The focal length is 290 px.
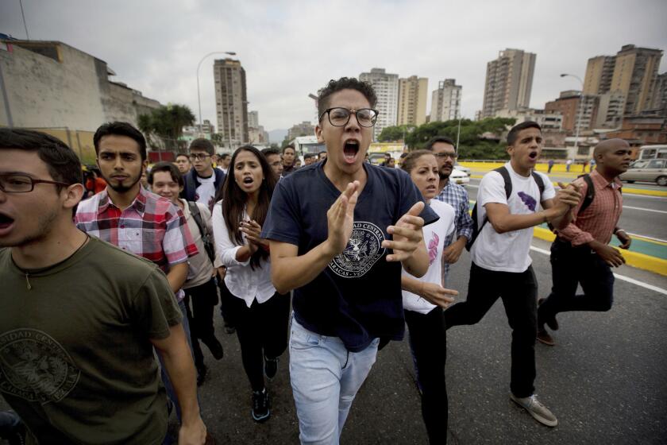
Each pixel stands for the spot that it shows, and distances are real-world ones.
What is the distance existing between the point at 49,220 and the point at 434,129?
64.7 m

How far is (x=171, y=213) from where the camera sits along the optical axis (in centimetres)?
221

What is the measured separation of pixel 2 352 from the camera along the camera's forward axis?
3.60 ft

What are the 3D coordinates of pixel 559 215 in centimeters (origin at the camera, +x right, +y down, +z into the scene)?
(176, -5, 229)

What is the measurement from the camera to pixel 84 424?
118cm

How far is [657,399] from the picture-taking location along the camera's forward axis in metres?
2.40

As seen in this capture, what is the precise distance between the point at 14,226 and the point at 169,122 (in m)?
43.5

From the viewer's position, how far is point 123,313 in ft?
3.97

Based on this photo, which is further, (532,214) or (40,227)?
(532,214)

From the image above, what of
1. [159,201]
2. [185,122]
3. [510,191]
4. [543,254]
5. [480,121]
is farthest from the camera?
[480,121]

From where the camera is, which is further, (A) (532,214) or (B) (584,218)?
(B) (584,218)

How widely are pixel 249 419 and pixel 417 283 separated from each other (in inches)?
69.4

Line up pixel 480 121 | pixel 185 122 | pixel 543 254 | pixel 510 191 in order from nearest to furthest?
1. pixel 510 191
2. pixel 543 254
3. pixel 185 122
4. pixel 480 121

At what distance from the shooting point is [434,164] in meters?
2.57

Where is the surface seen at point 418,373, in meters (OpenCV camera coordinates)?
(0.62, 1.10, 2.13)

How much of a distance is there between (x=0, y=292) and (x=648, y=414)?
4.05 meters

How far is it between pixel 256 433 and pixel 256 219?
169 centimetres

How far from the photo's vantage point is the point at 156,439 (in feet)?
4.41

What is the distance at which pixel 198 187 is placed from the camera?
4.79m

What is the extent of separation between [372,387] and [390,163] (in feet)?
30.2

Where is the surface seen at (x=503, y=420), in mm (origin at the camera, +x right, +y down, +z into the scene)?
(1314, 1535, 2268)

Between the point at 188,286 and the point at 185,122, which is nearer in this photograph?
the point at 188,286

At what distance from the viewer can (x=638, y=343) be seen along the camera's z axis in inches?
123
